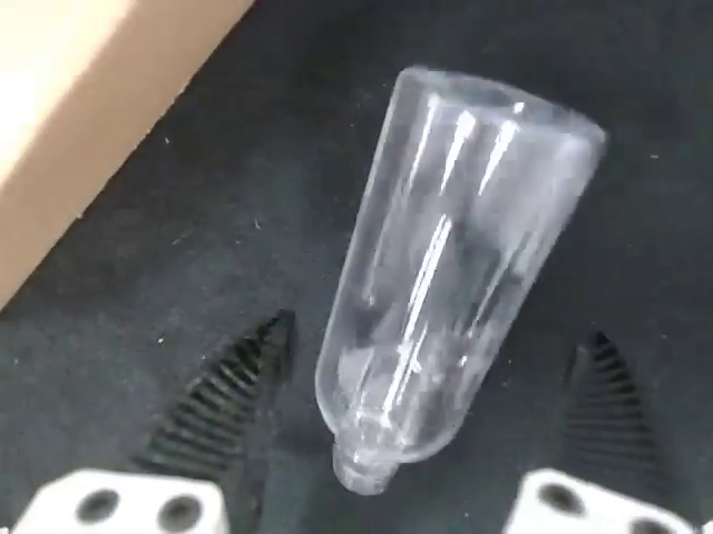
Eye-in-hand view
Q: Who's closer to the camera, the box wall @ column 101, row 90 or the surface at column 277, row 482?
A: The nearer one is the box wall @ column 101, row 90.
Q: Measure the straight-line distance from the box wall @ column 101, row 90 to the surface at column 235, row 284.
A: ~6.6 cm
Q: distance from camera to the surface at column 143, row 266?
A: Estimated at 15.1 cm.
